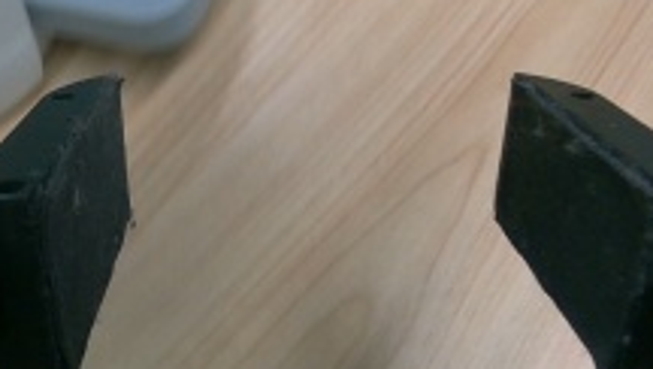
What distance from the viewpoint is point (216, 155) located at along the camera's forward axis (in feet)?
0.517

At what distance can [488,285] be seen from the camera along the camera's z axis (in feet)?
0.491

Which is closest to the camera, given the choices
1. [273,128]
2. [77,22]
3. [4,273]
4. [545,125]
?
[4,273]

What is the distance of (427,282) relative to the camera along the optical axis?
14.9 centimetres

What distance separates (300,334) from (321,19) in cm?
8.8

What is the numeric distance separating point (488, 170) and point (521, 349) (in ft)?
0.141

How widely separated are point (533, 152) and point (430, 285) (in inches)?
2.20

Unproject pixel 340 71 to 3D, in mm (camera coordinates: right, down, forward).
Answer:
(3, -30, 174)

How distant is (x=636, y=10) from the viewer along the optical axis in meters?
0.194

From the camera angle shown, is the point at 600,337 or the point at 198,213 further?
the point at 198,213

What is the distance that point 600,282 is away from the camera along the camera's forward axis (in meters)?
0.086

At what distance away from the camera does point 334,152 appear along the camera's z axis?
0.530ft

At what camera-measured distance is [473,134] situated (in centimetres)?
16.8

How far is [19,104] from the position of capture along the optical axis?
157 mm

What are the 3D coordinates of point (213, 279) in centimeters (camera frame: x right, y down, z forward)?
(-2.5, 2.1, 14.3)

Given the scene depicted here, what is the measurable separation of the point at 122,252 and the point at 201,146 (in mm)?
32

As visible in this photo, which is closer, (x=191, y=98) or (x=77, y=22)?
(x=77, y=22)

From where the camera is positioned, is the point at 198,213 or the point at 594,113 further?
the point at 198,213

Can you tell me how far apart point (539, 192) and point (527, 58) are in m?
0.093

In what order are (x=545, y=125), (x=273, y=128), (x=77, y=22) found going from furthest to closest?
(x=273, y=128), (x=77, y=22), (x=545, y=125)

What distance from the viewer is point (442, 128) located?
16.8 centimetres

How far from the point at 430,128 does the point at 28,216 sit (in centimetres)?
11.5

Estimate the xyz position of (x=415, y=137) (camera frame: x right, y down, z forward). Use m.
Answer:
(0.022, -0.012, 0.166)
